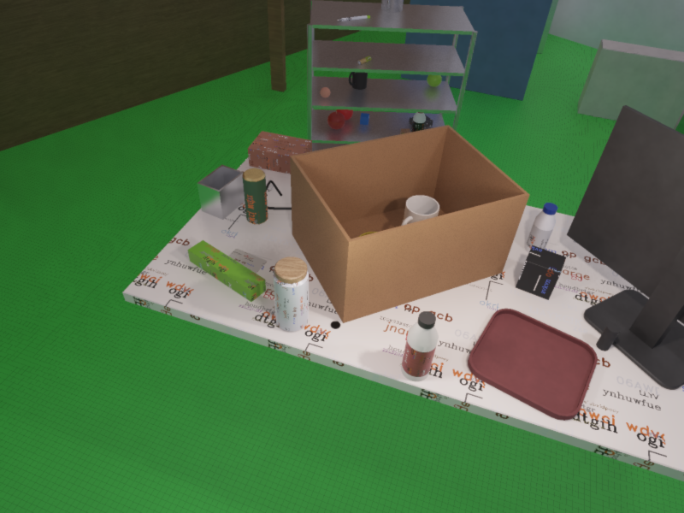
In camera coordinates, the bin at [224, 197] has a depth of 127 cm.
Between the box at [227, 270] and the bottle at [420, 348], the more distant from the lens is the box.
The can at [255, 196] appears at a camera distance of 123 cm.
